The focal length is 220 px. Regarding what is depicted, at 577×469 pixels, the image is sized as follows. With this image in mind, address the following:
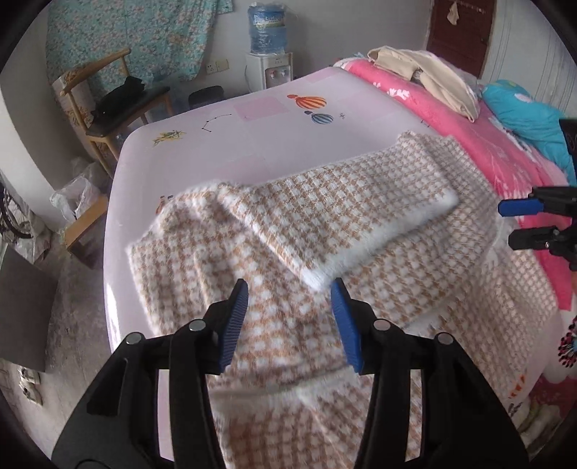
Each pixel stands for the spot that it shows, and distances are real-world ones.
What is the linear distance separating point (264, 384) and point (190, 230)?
152mm

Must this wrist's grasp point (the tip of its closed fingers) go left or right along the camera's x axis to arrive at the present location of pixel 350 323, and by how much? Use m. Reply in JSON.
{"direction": "right", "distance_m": 0.024}

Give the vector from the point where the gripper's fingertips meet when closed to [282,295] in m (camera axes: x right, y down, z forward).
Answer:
(-0.006, 0.016, 0.037)

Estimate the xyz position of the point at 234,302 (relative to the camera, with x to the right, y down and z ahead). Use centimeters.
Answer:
(-2.6, 3.3, 9.6)

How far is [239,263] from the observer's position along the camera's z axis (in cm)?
18.1

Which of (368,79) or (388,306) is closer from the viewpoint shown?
(388,306)

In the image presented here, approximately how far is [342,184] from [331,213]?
0.03 m

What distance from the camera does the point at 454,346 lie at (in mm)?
57

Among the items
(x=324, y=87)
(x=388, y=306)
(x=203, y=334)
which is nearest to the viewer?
(x=203, y=334)

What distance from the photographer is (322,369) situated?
0.14 meters

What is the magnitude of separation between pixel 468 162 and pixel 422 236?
0.21 m

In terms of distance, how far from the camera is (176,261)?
0.603 feet

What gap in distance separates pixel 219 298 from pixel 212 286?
0.48 inches

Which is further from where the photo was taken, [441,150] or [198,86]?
[198,86]

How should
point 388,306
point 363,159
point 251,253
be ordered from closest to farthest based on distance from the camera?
point 388,306 < point 251,253 < point 363,159

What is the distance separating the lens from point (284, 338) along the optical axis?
14.5 cm

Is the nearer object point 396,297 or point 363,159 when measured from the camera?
point 396,297

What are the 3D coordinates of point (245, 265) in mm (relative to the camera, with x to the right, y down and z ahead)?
(-37, 29, 180)

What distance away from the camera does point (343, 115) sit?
373mm

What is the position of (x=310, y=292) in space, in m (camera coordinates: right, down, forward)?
(0.016, 0.048, 0.169)

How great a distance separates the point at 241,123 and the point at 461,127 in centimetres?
44.4

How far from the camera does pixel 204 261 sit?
17.7cm

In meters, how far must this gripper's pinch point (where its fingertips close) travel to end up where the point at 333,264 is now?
0.05

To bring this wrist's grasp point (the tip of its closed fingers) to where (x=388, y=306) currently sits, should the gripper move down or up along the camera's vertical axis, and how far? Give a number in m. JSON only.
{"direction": "down", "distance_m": 0.025}

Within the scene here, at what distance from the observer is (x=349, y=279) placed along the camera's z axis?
16.9 centimetres

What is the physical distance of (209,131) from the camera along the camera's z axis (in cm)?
35.8

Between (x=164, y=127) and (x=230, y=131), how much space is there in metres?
0.17
